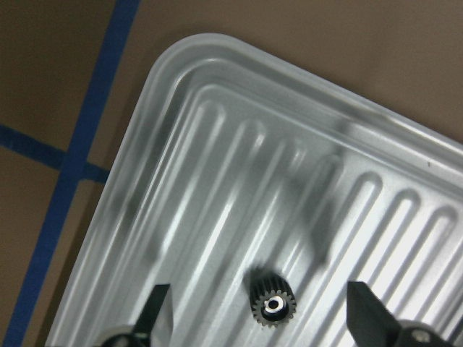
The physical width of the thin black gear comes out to 2.0 cm.
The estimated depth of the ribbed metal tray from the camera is 15.7 cm.
